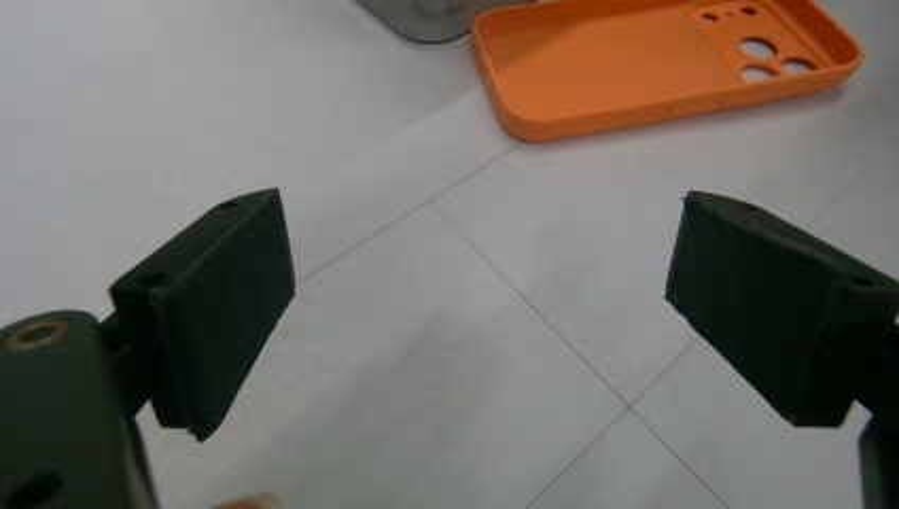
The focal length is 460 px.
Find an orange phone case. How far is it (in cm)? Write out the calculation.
Position in the image: (596, 66)
Endpoints: (484, 80), (841, 29)
Size in the image = √((841 - 484)² + (80 - 29)²) = 361 px
Actual size ≈ 16.0 cm
Distance = focal length × actual size / size in the image = 460 × 16.0 / 361 = 20.4 cm
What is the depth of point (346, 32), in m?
0.217
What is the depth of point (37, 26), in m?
0.217
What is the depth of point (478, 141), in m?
0.182
